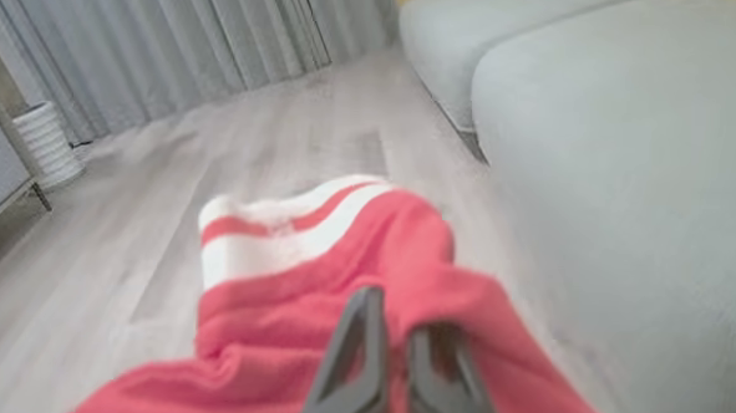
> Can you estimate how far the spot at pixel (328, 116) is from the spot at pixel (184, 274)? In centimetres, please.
115.1cm
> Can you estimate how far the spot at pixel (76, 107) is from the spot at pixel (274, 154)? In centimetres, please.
186.4cm
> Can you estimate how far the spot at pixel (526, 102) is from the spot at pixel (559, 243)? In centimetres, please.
33.7cm
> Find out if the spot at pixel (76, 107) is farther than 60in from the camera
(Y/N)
Y
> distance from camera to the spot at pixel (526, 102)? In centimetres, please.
110.2cm
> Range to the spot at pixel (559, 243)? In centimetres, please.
86.6cm
